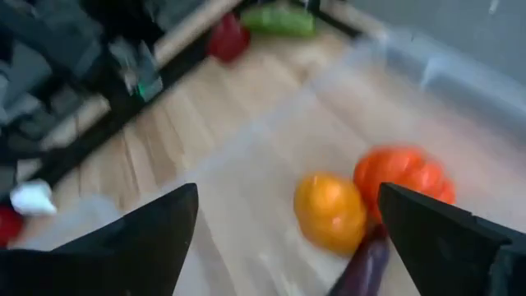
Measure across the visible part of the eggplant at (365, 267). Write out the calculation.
Real size ≈ 2.9 cm
Edges: (352, 258), (381, 278)
Apparent size = √((381 − 352)² + (278 − 258)²) = 35 px
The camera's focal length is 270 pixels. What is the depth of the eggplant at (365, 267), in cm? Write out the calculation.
Distance from the camera = focal length × real size ÷ apparent size = 270 × 2.9 ÷ 35 = 22.4 cm
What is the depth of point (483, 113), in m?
0.275
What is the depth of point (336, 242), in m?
0.229
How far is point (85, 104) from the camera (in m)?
0.664
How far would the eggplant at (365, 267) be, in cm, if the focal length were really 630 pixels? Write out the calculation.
Distance from the camera = focal length × real size ÷ apparent size = 630 × 2.9 ÷ 35 = 52.2 cm
